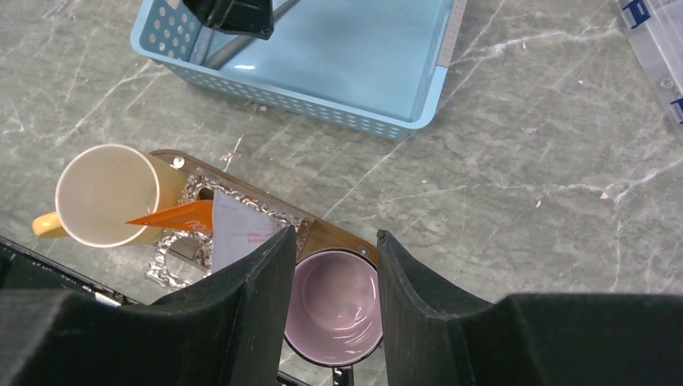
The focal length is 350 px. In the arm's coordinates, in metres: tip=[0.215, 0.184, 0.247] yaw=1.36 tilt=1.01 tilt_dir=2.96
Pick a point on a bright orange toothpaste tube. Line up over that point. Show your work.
Bright orange toothpaste tube: pixel (173, 215)
Going straight down, the gripper lands at: (353, 237)
Error right in the image: about -0.108 m
Error up in the image: about 0.013 m
Image right, in the arm's axes = (cos(yaw), sin(yaw)) = (cos(1.36), sin(1.36)) = (0.209, 0.978)
Image up, in the arm's axes = (-sin(yaw), cos(yaw)) = (-0.978, 0.209)
Move = error right * image right + error up * image up = -0.108 * (0.209, 0.978) + 0.013 * (-0.978, 0.209) = (-0.035, -0.103) m
Target = tip + move = (0.215, 0.184) + (-0.035, -0.103) = (0.180, 0.081) m
Distance to move = sqrt((-0.035)^2 + (-0.103)^2) = 0.109 m
Lined up before the move (within 0.02 m)? 0.109 >= 0.02, so no
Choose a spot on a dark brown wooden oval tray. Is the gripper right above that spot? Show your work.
Dark brown wooden oval tray: pixel (327, 228)
Going straight down, the gripper lands at: (353, 237)
Error right in the image: about -0.026 m
Error up in the image: about 0.009 m
Image right, in the arm's axes = (cos(yaw), sin(yaw)) = (cos(1.36), sin(1.36)) = (0.209, 0.978)
Image up, in the arm's axes = (-sin(yaw), cos(yaw)) = (-0.978, 0.209)
Move = error right * image right + error up * image up = -0.026 * (0.209, 0.978) + 0.009 * (-0.978, 0.209) = (-0.014, -0.024) m
Target = tip + move = (0.215, 0.184) + (-0.014, -0.024) = (0.201, 0.160) m
Distance to move = sqrt((-0.014)^2 + (-0.024)^2) = 0.028 m
Lined up (within 0.02 m)? 0.028 >= 0.02, so no
